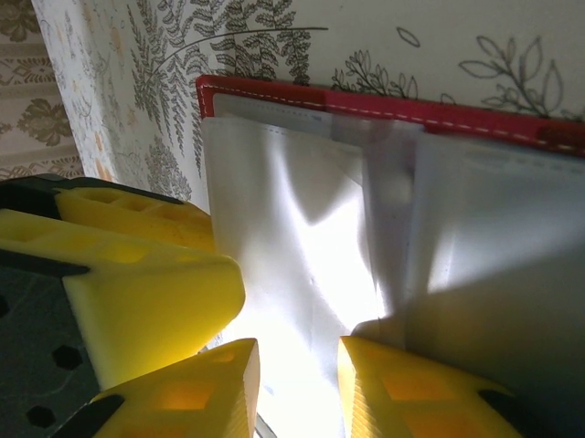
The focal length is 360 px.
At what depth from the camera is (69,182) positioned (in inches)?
4.71

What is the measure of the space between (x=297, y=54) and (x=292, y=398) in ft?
0.411

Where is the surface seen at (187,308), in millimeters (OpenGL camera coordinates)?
(-26, -22, -85)

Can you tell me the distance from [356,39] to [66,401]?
99mm

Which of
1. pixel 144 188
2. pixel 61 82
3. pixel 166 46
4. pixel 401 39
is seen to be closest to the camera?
pixel 401 39

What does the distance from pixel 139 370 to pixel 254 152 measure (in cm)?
6.1

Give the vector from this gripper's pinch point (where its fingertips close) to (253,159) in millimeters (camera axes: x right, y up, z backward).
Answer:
(-13, 52, -8)

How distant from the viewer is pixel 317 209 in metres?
0.090

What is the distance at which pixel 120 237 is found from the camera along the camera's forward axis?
0.294 ft

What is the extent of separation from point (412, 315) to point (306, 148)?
4.5cm

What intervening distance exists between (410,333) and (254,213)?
0.055 meters

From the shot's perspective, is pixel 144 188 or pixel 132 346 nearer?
pixel 132 346

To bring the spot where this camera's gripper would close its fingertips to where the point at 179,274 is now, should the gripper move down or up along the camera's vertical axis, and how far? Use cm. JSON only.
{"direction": "up", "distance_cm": 2.3}

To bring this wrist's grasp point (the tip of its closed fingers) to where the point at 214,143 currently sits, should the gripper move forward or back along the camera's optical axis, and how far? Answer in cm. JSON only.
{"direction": "forward", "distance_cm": 1.9}

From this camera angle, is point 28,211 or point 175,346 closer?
point 175,346

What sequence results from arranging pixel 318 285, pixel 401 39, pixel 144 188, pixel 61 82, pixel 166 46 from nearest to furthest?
pixel 401 39 < pixel 318 285 < pixel 166 46 < pixel 144 188 < pixel 61 82

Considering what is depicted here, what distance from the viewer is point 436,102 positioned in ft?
0.206

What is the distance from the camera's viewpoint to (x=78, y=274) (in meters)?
0.070

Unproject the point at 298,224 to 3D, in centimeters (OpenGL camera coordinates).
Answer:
(0.1, -0.1, -9.7)

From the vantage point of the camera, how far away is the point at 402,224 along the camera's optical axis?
73mm

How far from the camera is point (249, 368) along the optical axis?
78 millimetres

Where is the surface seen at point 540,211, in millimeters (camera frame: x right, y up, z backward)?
(37, 1, -53)

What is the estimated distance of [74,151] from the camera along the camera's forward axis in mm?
550

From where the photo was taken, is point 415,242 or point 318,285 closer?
point 415,242

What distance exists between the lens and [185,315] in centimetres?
8.5

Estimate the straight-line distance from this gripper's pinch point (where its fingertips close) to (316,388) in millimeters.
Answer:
39

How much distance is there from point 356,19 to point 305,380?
114 millimetres
